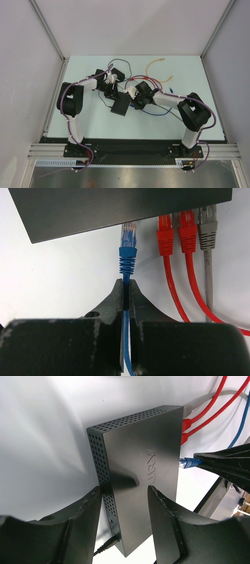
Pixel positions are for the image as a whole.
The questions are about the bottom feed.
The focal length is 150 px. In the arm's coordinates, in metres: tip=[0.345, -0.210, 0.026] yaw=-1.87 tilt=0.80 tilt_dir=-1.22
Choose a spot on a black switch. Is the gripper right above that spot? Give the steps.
Black switch: pixel (140, 454)
Where the gripper would land: (124, 489)
Gap right in the picture ≈ 0.016 m
Gap up in the picture ≈ 0.033 m
Picture right, in the arm's axes = (cos(yaw), sin(yaw)) = (cos(-1.87), sin(-1.87)) = (-0.295, -0.956)
Picture up, in the arm's axes = (-sin(yaw), cos(yaw)) = (0.956, -0.295)
Move = gap right × picture right + gap up × picture up = 0.016 × (-0.295, -0.956) + 0.033 × (0.956, -0.295) = (0.027, -0.025) m
New position = tip + move = (0.345, -0.210) + (0.027, -0.025) = (0.372, -0.235) m
Length of the move = √(0.027² + (-0.025)²) = 0.037 m
Lined up (within 0.02 m)? 0.037 ≥ 0.02, so no
